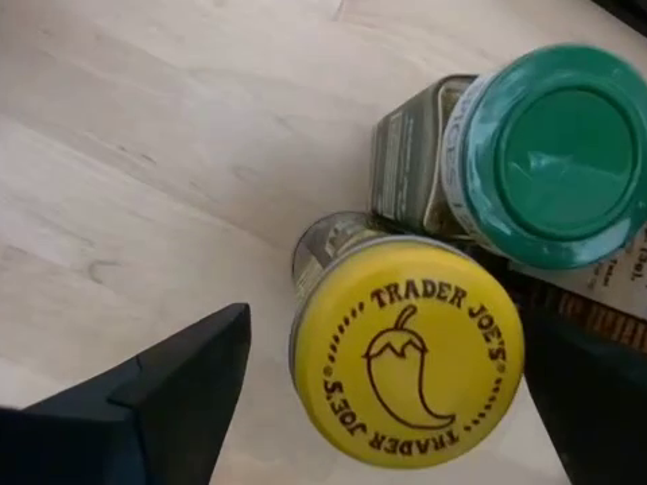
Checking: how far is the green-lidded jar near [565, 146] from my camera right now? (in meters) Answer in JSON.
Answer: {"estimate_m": 0.085}
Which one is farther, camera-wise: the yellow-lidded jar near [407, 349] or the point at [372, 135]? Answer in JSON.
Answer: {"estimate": "point at [372, 135]"}
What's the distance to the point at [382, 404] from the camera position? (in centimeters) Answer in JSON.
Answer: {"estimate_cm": 8.8}
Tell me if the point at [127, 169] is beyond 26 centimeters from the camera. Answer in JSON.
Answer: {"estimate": false}
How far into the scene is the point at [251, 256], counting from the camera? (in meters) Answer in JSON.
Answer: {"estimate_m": 0.191}
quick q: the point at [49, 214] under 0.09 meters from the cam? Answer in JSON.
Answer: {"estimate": false}
